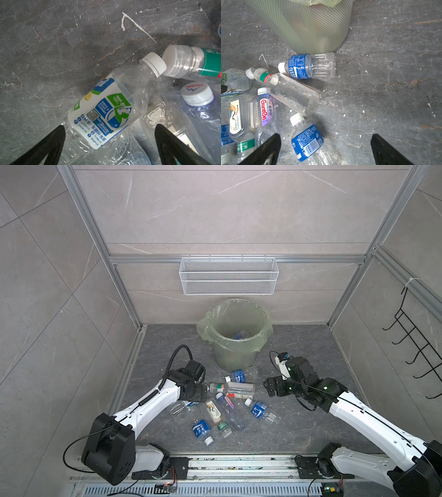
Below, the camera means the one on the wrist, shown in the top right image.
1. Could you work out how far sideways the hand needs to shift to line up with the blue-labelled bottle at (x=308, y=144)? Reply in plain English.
Roughly 3.5 cm left.
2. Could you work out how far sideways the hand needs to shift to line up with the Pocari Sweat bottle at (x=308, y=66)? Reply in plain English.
Roughly 4.2 cm left.
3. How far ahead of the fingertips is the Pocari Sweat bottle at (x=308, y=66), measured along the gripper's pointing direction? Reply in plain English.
Estimated 16.9 cm.
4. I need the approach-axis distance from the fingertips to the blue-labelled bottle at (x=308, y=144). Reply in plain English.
Approx. 6.1 cm.
